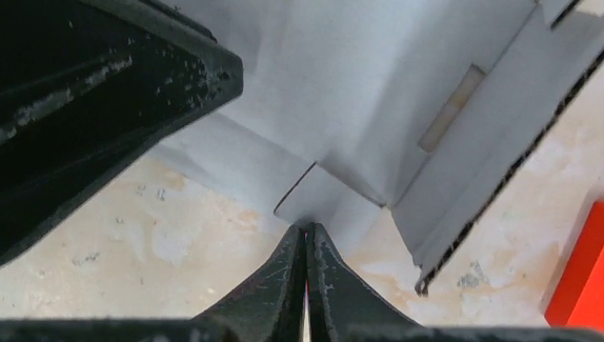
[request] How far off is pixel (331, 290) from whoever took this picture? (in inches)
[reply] Somewhere near 3.5 inches.
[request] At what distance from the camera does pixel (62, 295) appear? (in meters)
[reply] 0.175 meters from the camera.
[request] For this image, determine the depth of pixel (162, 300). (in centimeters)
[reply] I'd estimate 17.4 centimeters.
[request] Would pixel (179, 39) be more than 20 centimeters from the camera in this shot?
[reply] No.
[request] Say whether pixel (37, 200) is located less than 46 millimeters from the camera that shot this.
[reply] No.
